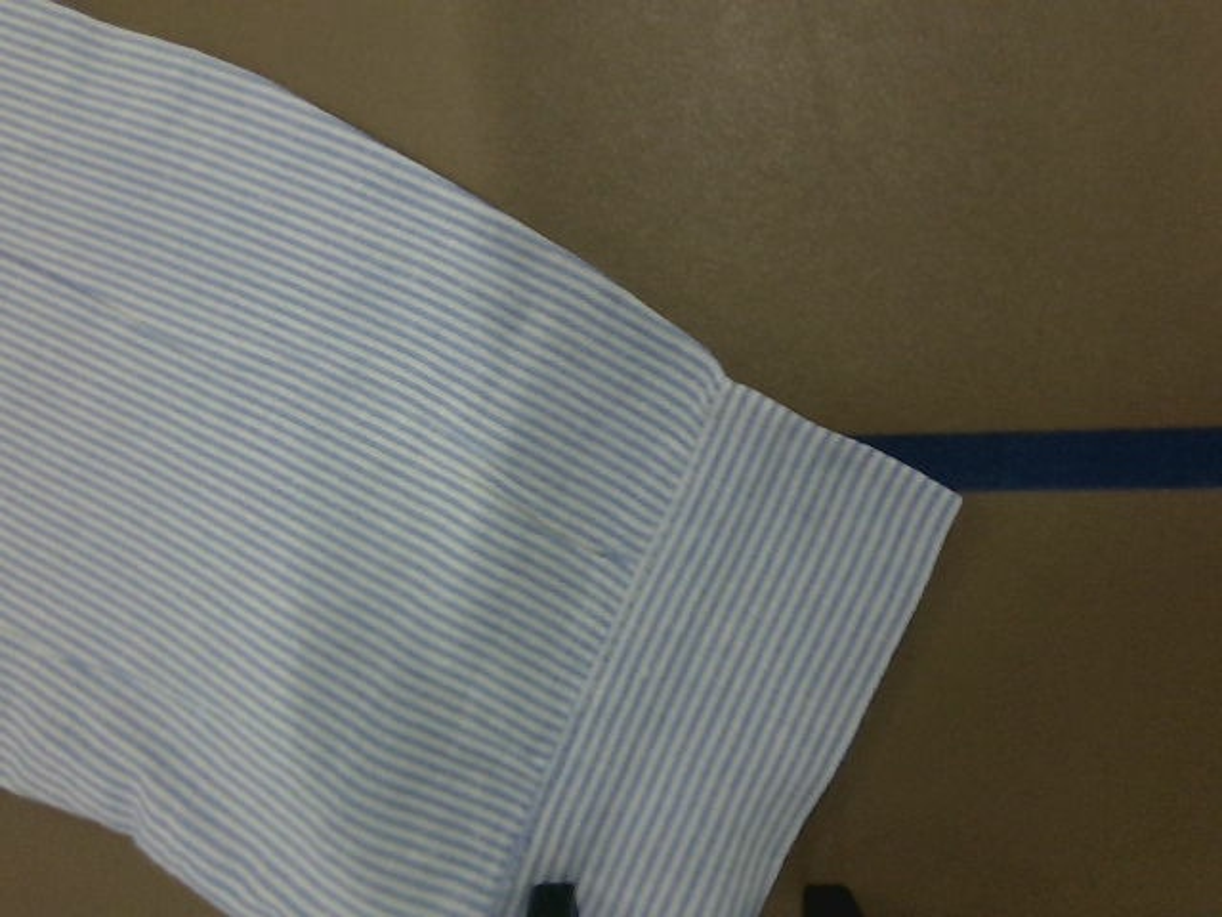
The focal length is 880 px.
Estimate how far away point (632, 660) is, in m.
0.154
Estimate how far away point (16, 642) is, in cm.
17.3
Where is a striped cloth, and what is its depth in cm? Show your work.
Pixel: (426, 593)
Edge pixels: (156, 860), (509, 219)
Span in pixels = √((509 - 156)² + (860 - 219)²) = 732 px
Physical span ≈ 13.6 cm
Depth = focal length · physical span / span in pixels = 880 · 13.6 / 732 = 16.3 cm
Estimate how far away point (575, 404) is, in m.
0.157
